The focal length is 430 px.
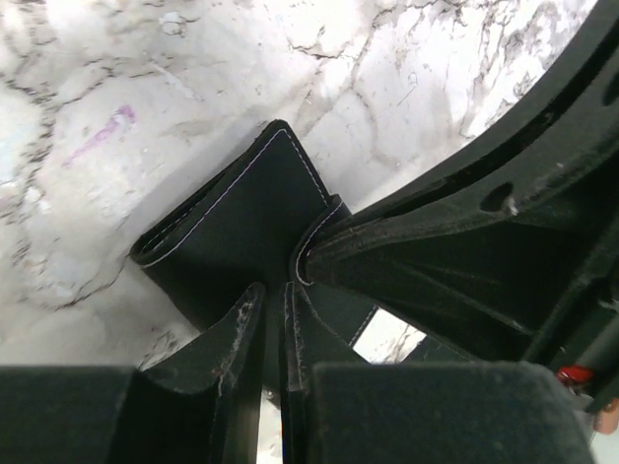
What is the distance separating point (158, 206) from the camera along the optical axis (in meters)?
0.142

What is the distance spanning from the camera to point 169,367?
0.245ft

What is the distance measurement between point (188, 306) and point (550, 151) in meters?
0.114

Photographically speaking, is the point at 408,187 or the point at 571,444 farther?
the point at 408,187

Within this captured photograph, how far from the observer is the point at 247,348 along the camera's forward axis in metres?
0.096

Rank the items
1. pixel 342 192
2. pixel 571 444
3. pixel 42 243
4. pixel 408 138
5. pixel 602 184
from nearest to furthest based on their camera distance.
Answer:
pixel 571 444 → pixel 602 184 → pixel 42 243 → pixel 342 192 → pixel 408 138

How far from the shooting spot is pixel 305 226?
16.6 centimetres

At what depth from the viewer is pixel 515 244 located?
119 mm

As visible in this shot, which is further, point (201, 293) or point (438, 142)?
point (438, 142)

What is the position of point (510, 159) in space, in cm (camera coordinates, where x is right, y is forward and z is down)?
(5.5, 11.9, -2.0)

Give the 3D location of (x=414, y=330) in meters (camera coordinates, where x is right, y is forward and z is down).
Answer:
(0.067, 0.275, 0.063)

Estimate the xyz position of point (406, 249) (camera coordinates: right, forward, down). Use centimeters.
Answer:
(3.0, 13.6, 0.6)

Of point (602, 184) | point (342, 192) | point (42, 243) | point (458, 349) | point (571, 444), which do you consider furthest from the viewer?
point (342, 192)

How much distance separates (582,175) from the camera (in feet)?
0.280

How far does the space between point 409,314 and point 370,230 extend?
34 millimetres

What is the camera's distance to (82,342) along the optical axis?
0.134 metres

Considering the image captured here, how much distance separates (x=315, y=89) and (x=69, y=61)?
9.4 cm

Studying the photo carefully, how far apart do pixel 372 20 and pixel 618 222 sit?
14.3cm

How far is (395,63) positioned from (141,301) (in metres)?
0.159

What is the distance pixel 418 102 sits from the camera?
0.744 ft

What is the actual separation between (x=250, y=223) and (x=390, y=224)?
0.048 meters

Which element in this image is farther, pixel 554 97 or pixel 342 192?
pixel 342 192

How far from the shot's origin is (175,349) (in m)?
0.158
